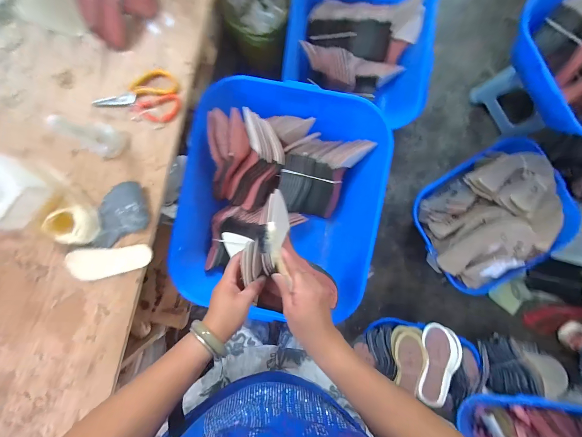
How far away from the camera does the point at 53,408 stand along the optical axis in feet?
1.928

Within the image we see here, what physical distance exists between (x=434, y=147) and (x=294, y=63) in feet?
2.542

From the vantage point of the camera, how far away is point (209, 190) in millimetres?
738

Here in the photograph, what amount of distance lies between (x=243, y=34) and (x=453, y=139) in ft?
3.698

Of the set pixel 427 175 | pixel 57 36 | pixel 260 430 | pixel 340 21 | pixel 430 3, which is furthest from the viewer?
pixel 427 175

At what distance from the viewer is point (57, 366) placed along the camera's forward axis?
22.76 inches

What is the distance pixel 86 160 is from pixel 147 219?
18.9 cm

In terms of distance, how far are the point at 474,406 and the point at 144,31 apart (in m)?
1.728

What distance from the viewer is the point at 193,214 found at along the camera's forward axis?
0.703 m

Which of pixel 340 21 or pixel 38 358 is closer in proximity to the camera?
pixel 38 358

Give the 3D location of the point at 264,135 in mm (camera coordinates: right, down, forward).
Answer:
(-72, -220, 672)

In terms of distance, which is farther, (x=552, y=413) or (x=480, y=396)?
(x=480, y=396)

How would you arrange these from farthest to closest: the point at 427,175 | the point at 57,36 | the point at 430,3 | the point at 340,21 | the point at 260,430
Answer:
the point at 427,175 → the point at 340,21 → the point at 430,3 → the point at 57,36 → the point at 260,430

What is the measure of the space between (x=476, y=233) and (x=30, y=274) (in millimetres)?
1401

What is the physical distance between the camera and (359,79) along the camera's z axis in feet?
3.487

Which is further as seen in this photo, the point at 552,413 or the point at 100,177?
the point at 552,413

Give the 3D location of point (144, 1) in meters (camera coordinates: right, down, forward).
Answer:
(-0.321, -0.476, 0.552)

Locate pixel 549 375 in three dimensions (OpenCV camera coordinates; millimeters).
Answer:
(1232, 747, 1199)

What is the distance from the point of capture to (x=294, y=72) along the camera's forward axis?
3.307ft

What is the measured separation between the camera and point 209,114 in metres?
0.650

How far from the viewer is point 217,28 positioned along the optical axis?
100.0cm

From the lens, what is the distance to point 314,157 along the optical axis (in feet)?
2.370

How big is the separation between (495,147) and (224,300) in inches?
51.00
